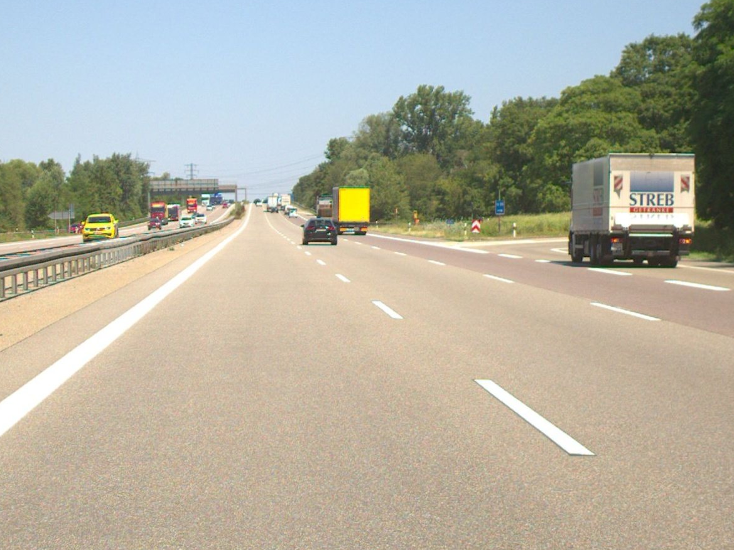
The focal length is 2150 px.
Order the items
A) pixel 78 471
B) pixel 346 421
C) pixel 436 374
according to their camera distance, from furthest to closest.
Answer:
pixel 436 374 > pixel 346 421 > pixel 78 471

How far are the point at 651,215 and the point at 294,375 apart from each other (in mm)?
44333

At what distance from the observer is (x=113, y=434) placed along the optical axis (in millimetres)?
14728

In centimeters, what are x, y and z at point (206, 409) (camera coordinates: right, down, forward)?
(-125, 104, 1672)

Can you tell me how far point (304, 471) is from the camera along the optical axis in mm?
12775

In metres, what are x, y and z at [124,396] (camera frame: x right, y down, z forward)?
(-2.02, 1.00, 17.84)

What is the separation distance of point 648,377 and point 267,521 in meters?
10.3

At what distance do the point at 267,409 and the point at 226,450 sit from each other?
298 cm

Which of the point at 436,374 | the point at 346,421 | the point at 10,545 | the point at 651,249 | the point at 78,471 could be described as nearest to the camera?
the point at 10,545

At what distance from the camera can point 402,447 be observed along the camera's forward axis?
14.1 m

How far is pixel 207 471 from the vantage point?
12746 mm

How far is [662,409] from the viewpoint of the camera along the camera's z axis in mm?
17171

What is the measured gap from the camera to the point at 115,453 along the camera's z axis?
13625 mm

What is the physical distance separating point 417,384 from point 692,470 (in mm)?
6289

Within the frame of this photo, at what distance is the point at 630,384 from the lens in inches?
768

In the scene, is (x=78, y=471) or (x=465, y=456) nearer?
(x=78, y=471)

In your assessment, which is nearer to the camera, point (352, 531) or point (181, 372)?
point (352, 531)

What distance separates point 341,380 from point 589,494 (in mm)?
7840

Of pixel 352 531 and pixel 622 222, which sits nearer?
pixel 352 531

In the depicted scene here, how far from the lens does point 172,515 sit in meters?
10.9

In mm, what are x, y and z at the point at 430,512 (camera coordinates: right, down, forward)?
(324, 1210, 11106)

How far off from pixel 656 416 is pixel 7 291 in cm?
2285

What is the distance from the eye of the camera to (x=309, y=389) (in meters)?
18.7
